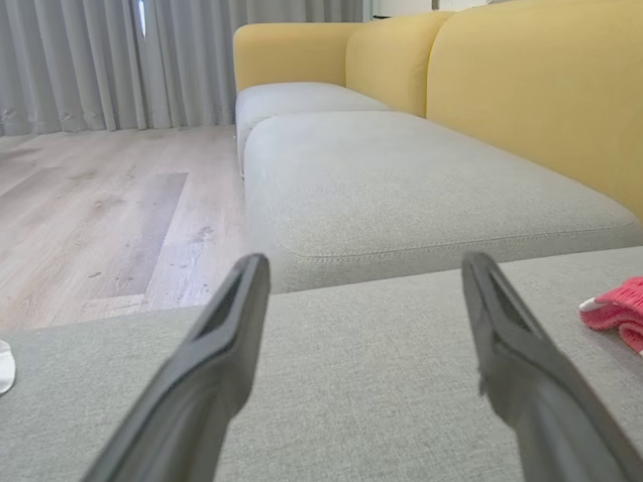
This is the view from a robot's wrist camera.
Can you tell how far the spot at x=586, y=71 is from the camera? 84.0 centimetres
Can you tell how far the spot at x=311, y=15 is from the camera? 347.3 centimetres
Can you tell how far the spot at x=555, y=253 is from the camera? 64.4 centimetres
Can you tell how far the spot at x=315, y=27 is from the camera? 270.8 centimetres
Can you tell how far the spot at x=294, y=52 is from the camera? 269.9 centimetres
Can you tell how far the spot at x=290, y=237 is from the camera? 65.5 centimetres
